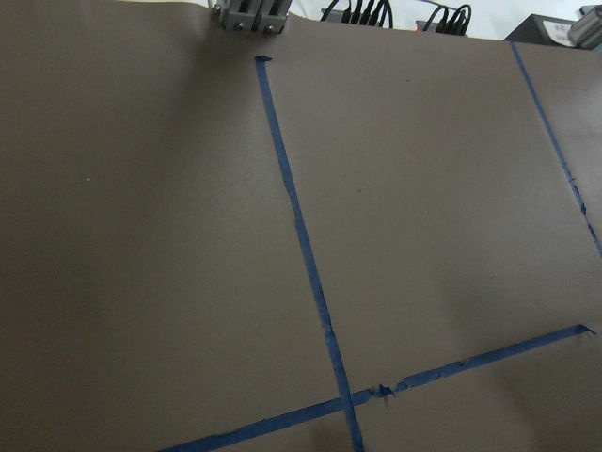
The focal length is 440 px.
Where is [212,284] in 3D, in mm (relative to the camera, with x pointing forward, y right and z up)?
(354, -72, -46)

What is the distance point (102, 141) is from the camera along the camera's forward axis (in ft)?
1.186

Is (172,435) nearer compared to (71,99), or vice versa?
(172,435)

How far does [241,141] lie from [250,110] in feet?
0.123

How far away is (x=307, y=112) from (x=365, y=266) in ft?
0.555

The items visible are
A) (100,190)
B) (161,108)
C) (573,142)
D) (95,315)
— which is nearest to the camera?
(95,315)

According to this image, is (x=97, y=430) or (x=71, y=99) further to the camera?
(x=71, y=99)

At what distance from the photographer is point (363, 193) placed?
441 millimetres

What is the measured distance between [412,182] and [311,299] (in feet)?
0.592

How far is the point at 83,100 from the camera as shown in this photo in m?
0.367

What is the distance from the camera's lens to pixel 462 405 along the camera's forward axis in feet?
1.311

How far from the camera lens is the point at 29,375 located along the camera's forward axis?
0.950ft

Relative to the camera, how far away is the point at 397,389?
1.253 ft

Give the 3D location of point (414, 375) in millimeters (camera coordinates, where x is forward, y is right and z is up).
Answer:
(393, 101, -132)

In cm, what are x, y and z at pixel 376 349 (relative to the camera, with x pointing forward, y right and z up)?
(38.7, 6.7, -10.7)

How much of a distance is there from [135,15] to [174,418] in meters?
0.360

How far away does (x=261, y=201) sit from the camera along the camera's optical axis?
1.299ft

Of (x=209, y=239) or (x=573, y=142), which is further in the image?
(x=573, y=142)

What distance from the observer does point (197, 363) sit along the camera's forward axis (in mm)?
330

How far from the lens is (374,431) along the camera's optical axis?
1.186 feet

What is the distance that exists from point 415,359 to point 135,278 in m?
0.252

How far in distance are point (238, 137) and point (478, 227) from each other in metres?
0.277

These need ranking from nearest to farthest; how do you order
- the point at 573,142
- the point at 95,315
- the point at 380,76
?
the point at 95,315 → the point at 380,76 → the point at 573,142
